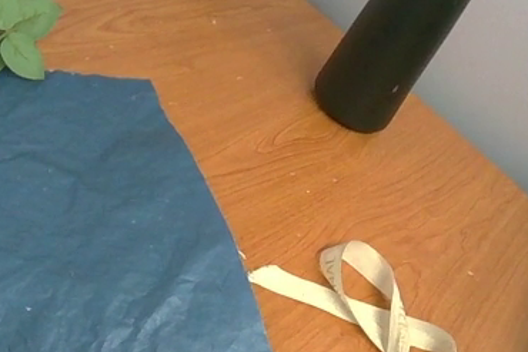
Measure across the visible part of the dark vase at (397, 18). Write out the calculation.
Physical size: about 8.4 cm
Opposite edges: (368, 0), (439, 46)
Size in pixels = sqrt((439 - 368)^2 + (46 - 0)^2) = 85 px
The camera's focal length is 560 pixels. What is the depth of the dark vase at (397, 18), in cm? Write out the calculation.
Distance = focal length * physical size / size in pixels = 560 * 8.4 / 85 = 55.3 cm
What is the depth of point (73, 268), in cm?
35.6
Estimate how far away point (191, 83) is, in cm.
54.7
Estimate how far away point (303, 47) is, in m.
0.694
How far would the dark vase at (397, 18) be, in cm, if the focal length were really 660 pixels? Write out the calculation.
Distance = focal length * physical size / size in pixels = 660 * 8.4 / 85 = 65.2 cm
